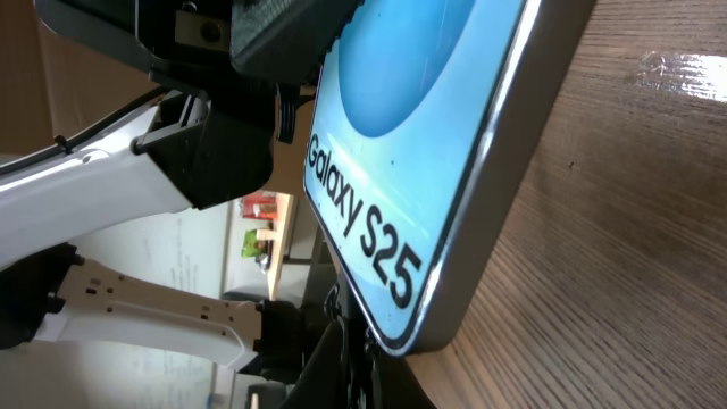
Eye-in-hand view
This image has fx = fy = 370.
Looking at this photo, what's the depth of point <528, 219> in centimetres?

25.6 cm

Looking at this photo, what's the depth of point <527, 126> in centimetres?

3.7 cm

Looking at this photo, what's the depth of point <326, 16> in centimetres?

7.4 cm

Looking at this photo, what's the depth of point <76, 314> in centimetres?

31.6 cm

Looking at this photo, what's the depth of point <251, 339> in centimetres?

40.1 cm

